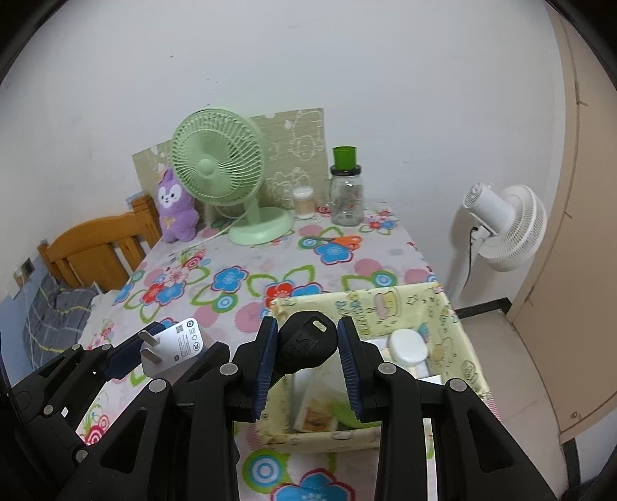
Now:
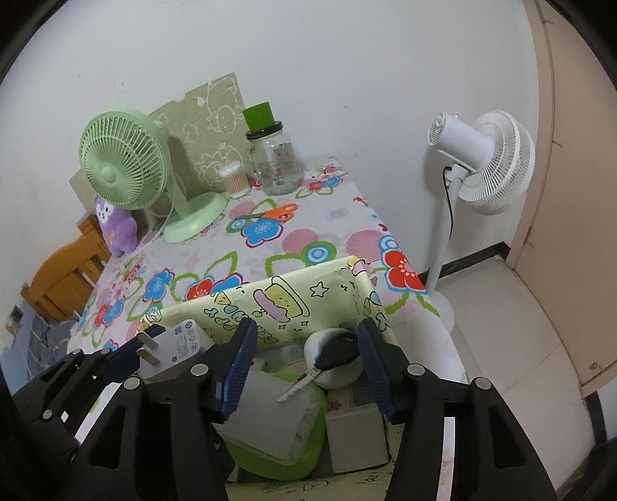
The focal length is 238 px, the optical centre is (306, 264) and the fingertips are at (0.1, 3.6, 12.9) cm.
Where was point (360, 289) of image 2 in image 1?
[440, 303]
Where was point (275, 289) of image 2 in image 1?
[390, 294]
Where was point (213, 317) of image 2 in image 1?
[339, 309]
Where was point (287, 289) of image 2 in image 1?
[396, 296]
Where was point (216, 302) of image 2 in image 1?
[348, 297]
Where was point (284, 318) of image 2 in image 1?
[383, 316]
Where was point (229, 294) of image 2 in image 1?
[359, 293]
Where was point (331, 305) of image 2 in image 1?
[413, 311]
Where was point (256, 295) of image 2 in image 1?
[376, 296]
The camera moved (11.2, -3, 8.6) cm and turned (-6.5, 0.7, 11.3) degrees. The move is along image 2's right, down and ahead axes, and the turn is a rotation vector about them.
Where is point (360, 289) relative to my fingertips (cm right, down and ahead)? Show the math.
Match in image 1: (440, 303)
Lens distortion: too large to triangulate
Depth ≈ 14.5 cm
Right of the camera = (x - centre x) * depth / focal length = (360 - 306) * 14.5 / 238 = 3.3 cm
Down from the camera = (y - centre y) * depth / focal length = (289 - 264) * 14.5 / 238 = 1.5 cm
From the fingertips = (right, down, depth) - fingertips = (3.3, 1.5, 14.5) - (0.1, 3.6, 12.9) = (3.2, -2.1, 1.6) cm
Is that point where the fingertips would close? no
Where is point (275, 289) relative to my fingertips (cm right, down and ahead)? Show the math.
Match in image 1: (390, 294)
Lens distortion: small
With the camera's turn undone = (390, 294) rotated by (6.5, -0.7, -11.3) degrees = (388, 250)
Shift in x = 388 - 275 = 113 px
Pixels from centre = 388 - 306 = 82 px
Depth = (focal length * move right - pixels from centre * move ahead) / shift = (238 * 11.2 - 82 * 8.6) / 113 = (2665.6 - 705.2) / 113 = 1960.4 / 113 = 17.3 cm
Right of the camera = (x - centre x) * depth / focal length = (275 - 306) * 17.3 / 238 = -2.3 cm
Down from the camera = (y - centre y) * depth / focal length = (289 - 264) * 17.3 / 238 = 1.8 cm
From the fingertips = (right, down, depth) - fingertips = (-2.3, 1.8, 17.3) - (0.1, 3.6, 12.9) = (-2.4, -1.8, 4.4) cm
Is that point where the fingertips would close? no
